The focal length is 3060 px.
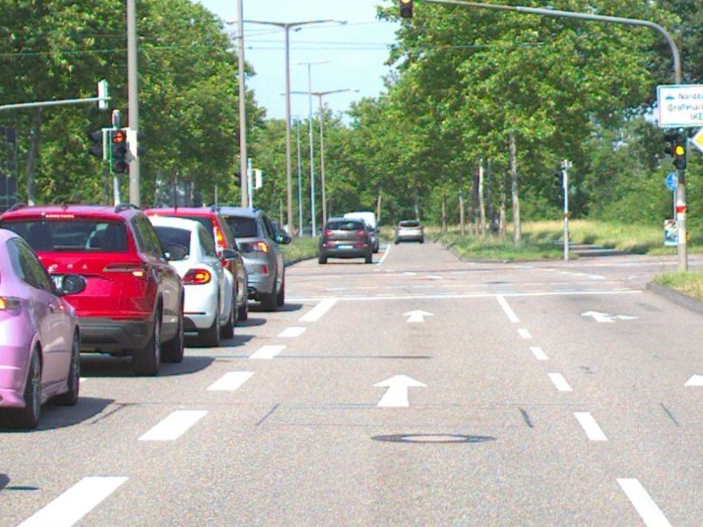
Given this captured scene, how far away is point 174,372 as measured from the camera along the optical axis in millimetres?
28694

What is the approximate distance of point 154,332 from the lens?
28127 millimetres

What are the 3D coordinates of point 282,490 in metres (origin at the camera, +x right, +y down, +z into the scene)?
(-0.38, 1.23, 16.68)

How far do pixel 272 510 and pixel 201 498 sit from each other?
817 millimetres

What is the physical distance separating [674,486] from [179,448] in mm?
3942

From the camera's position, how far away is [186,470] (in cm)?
1806

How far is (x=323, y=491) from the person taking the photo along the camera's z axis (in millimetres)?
16629

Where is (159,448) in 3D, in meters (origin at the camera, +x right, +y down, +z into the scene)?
(-1.23, 1.18, 19.59)

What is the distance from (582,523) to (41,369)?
6.81 m

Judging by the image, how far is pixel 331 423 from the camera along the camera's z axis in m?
22.1

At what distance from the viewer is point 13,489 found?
16.6 metres

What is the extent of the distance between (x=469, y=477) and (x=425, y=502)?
1558mm

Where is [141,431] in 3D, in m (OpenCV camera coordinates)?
(-1.44, 1.14, 21.04)

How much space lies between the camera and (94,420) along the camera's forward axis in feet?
72.6

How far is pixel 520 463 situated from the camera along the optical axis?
1859 cm

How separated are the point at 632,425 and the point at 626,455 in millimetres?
2848

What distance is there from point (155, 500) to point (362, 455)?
307 centimetres

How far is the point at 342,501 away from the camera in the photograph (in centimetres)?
1611
